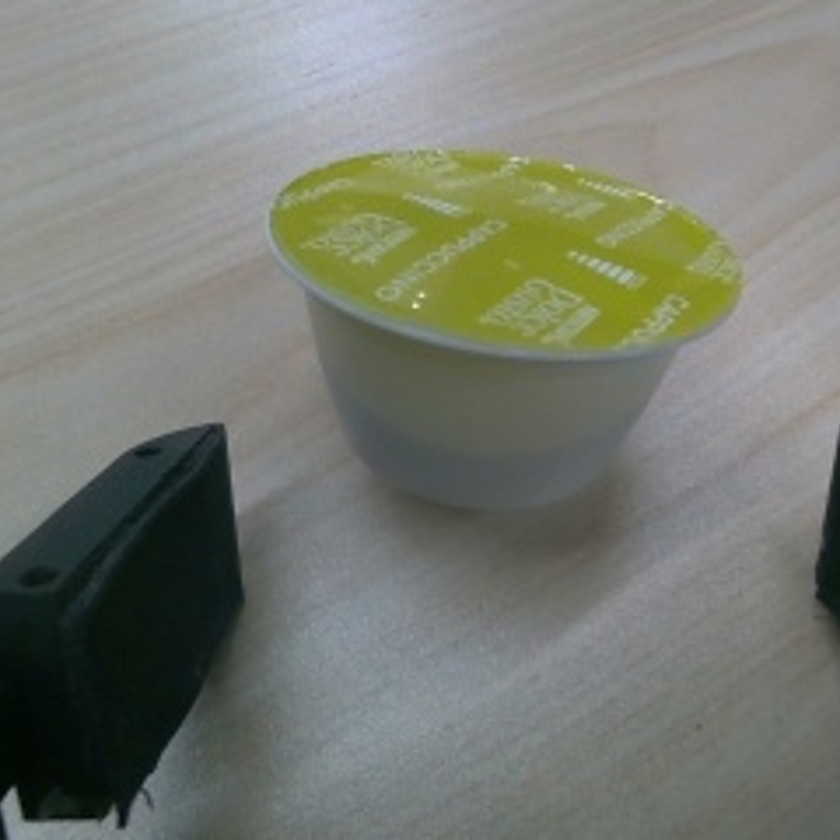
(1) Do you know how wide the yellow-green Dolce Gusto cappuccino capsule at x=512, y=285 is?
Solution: 1.7 in, roughly.
